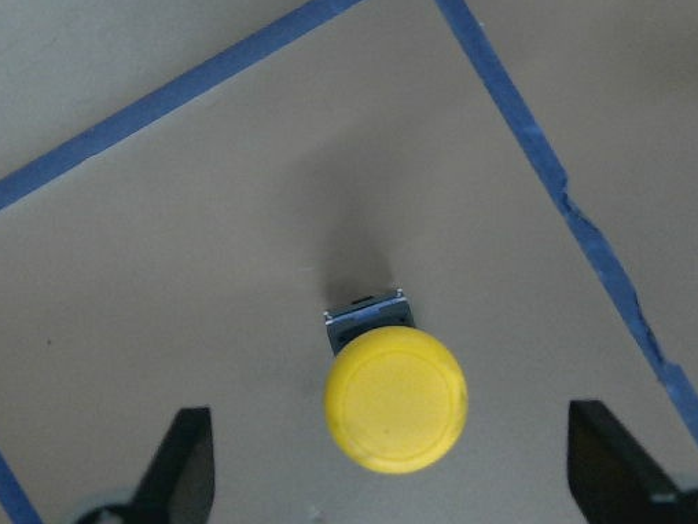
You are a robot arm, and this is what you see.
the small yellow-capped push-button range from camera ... 0.17 m
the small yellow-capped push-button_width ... 0.04 m
